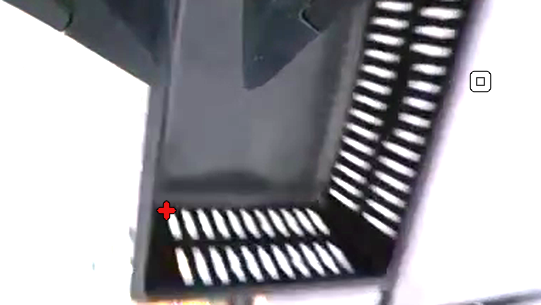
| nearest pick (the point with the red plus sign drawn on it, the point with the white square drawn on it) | the point with the red plus sign drawn on it |
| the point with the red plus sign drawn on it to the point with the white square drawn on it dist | 1650 mm |
